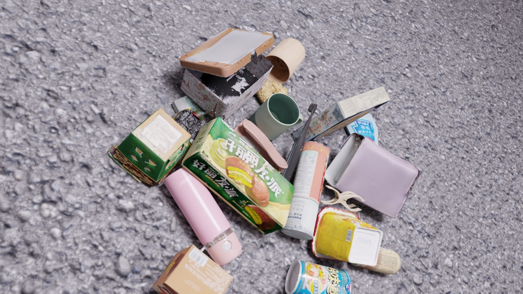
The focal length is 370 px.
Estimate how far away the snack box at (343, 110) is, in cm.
92.5
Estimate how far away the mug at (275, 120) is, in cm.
87.6
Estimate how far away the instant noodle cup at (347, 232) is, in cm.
80.9
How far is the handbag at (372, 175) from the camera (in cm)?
93.1
